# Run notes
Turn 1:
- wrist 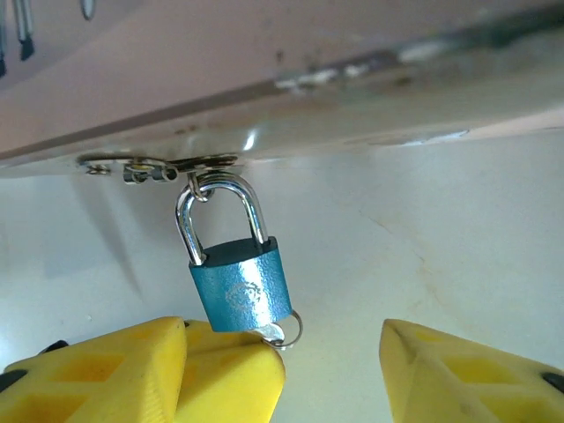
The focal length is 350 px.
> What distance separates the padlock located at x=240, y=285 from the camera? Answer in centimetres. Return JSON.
{"value_cm": 9.5}
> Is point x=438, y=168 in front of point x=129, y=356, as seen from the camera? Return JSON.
{"value": false}
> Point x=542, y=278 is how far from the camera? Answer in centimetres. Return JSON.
{"value_cm": 9.0}
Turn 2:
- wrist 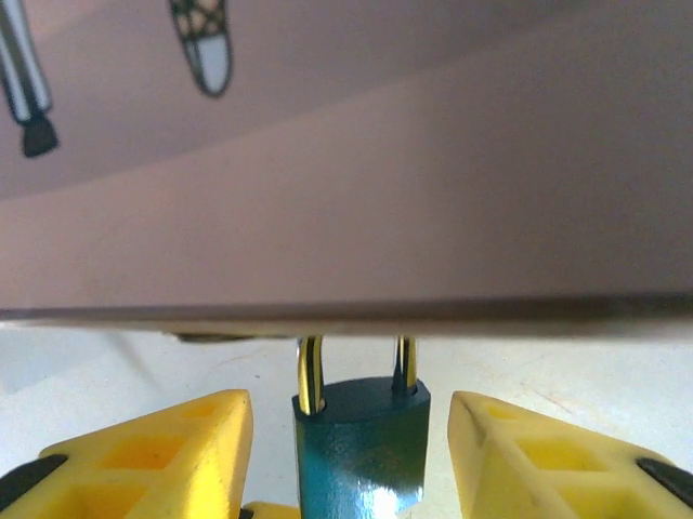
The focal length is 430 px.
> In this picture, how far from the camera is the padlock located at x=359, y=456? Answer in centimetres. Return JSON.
{"value_cm": 8.1}
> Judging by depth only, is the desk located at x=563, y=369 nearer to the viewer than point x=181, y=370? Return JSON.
{"value": true}
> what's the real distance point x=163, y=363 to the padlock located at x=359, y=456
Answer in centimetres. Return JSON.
{"value_cm": 12.4}
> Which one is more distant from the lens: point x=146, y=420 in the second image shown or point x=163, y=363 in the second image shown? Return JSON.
{"value": "point x=163, y=363 in the second image shown"}
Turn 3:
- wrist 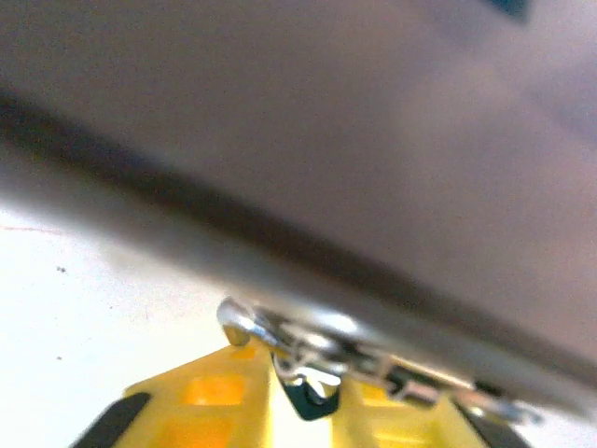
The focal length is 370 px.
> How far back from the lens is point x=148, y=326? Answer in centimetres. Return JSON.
{"value_cm": 9.2}
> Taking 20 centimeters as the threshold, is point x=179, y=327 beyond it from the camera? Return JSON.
{"value": false}
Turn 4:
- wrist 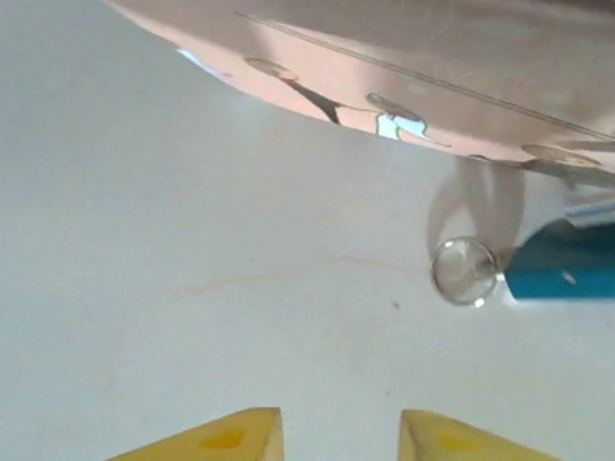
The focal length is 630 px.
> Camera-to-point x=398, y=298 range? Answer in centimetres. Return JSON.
{"value_cm": 14.5}
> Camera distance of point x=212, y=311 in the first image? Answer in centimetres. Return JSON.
{"value_cm": 9.8}
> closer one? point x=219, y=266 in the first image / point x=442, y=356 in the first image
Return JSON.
{"value": "point x=442, y=356 in the first image"}
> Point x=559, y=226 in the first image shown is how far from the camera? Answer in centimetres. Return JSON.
{"value_cm": 8.7}
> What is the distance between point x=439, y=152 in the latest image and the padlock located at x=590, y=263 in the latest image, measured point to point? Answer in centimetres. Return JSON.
{"value_cm": 4.9}
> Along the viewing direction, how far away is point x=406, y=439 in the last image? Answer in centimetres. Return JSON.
{"value_cm": 8.0}
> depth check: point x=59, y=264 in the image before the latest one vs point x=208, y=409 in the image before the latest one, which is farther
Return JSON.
{"value": "point x=59, y=264 in the image before the latest one"}
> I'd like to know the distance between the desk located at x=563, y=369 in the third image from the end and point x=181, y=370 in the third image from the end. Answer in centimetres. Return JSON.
{"value_cm": 13.9}
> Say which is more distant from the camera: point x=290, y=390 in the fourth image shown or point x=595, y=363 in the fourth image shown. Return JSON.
{"value": "point x=290, y=390 in the fourth image shown"}
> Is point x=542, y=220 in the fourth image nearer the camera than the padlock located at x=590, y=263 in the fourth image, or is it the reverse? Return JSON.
{"value": "padlock located at x=590, y=263 in the fourth image"}
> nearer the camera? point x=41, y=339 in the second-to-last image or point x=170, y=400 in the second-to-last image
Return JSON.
{"value": "point x=170, y=400 in the second-to-last image"}
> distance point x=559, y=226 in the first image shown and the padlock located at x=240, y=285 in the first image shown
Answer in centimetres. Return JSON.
{"value_cm": 8.4}
